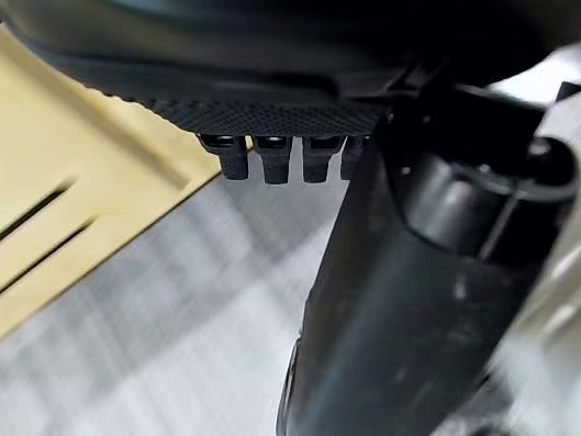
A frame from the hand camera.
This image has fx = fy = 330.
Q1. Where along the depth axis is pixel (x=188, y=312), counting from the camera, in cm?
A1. About 62.9 cm

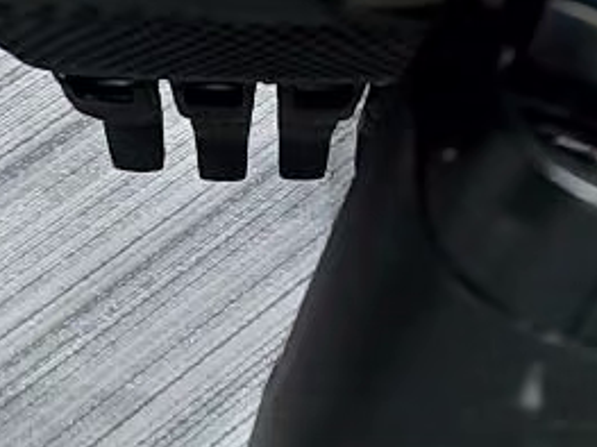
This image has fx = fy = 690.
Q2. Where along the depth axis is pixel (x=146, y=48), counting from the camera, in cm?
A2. About 8.1 cm

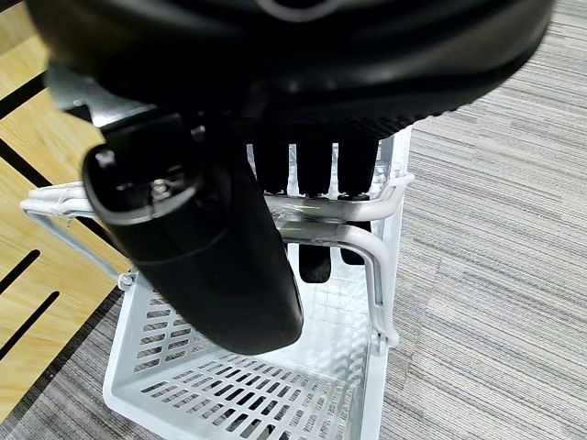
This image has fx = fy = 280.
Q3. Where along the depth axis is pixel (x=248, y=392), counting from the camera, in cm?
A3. About 32.0 cm

